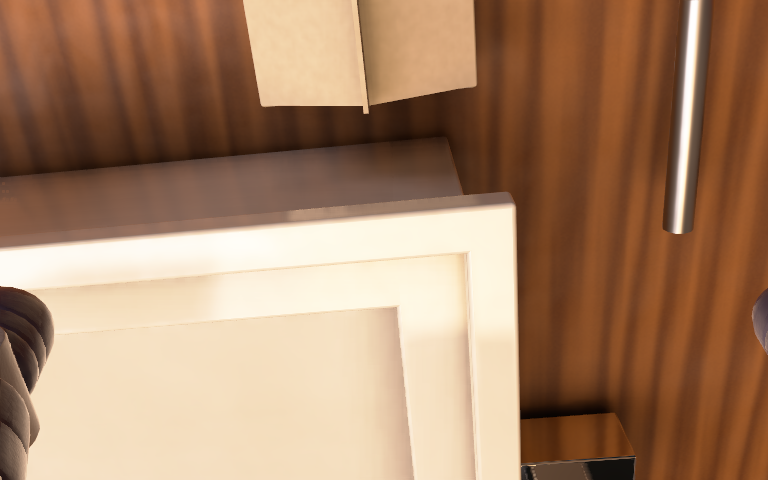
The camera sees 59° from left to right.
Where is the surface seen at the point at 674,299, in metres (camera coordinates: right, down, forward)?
(0.192, 0.039, 0.452)

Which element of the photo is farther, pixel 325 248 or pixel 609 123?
pixel 609 123

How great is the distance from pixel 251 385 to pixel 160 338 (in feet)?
0.21

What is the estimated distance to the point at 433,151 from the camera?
1.247ft

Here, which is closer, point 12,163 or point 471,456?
point 471,456

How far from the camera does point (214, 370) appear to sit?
0.44m

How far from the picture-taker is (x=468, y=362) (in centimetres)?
30.6

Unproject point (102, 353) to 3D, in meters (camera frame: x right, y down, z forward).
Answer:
(-0.179, 0.072, 0.435)

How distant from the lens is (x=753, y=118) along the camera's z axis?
40.2 centimetres

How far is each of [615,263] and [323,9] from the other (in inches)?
10.24

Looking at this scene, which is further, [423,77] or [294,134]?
[294,134]

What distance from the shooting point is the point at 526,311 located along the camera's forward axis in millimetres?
456

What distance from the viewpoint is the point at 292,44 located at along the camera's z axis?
0.967 ft

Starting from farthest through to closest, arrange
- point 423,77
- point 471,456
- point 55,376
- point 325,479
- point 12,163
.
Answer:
point 325,479 → point 55,376 → point 12,163 → point 471,456 → point 423,77

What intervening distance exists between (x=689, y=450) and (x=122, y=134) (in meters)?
0.45

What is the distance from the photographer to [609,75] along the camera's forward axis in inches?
15.45

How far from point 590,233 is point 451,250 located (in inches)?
7.71

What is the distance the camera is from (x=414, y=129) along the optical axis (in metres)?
0.41

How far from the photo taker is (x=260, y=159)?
15.69 inches

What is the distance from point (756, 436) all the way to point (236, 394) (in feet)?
1.22

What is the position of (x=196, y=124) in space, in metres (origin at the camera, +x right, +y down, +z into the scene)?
(-0.111, -0.068, 0.405)

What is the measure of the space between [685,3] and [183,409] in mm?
378

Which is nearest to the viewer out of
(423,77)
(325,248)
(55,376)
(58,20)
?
(325,248)
